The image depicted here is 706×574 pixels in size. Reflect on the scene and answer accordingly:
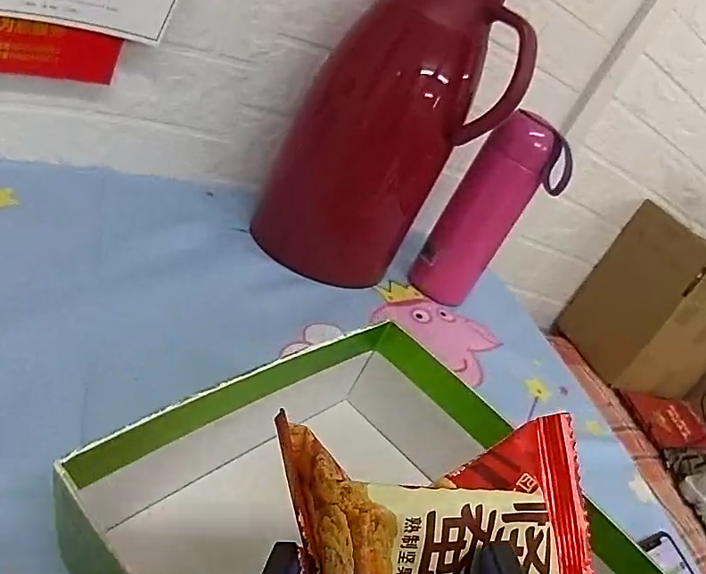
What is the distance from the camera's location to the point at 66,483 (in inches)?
6.04

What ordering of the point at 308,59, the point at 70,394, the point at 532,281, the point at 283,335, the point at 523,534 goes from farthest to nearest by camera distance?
1. the point at 532,281
2. the point at 308,59
3. the point at 283,335
4. the point at 70,394
5. the point at 523,534

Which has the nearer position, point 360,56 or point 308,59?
point 360,56

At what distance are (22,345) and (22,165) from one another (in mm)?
243

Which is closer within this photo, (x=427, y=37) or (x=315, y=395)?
(x=315, y=395)

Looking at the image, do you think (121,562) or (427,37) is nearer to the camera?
(121,562)

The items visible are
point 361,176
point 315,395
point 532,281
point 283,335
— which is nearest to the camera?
point 315,395

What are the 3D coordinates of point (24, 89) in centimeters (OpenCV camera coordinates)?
(-28.5, -19.0, 40.0)

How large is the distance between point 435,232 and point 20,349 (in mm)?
369

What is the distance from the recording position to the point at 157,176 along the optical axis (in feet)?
1.65

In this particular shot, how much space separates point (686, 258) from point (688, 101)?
222 mm

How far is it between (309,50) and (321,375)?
0.33m

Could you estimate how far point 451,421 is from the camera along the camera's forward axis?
0.30m

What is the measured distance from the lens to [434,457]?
1.031 feet

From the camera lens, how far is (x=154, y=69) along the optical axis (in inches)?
17.30

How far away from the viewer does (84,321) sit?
1.037 ft

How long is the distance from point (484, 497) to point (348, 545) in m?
0.04

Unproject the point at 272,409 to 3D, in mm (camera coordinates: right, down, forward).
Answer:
(-42, 62, 274)

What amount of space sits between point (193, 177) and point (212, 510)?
1.182ft

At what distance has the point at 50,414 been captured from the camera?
0.25 metres

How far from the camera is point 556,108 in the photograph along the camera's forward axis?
1.943 ft

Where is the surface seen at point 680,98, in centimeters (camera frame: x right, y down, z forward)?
(42.3, -28.0, 61.7)

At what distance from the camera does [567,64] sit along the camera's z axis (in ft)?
1.82
